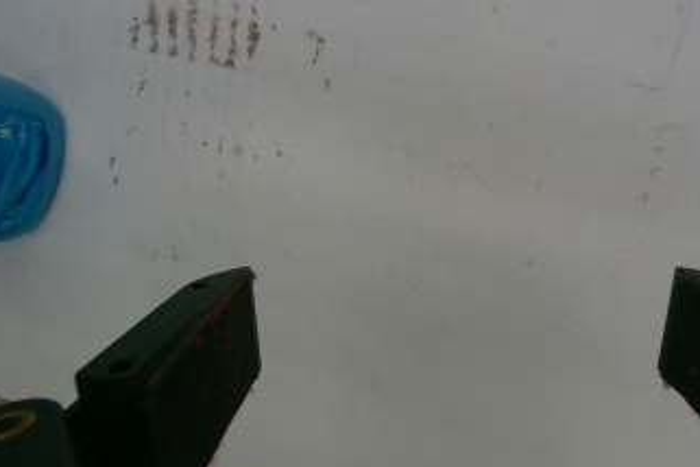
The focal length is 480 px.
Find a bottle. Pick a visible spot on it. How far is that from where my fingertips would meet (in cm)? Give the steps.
Where the fingertips would meet: at (451, 289), depth ≈ 11.2 cm
Bottle: at (1, 153), depth ≈ 24.2 cm
Forward = object depth - fingertip depth = 24.2 - 11.2 = 13.0 cm
Right of the fingertips ≈ -22.1 cm
Down from the fingertips ≈ -6.2 cm
Total distance = √(forward² + right² + down²) = √(13.0² + (-22.1)² + (-6.2)²) = 26.4 cm
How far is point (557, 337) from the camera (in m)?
0.240
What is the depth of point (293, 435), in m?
0.280
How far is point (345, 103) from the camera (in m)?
0.240
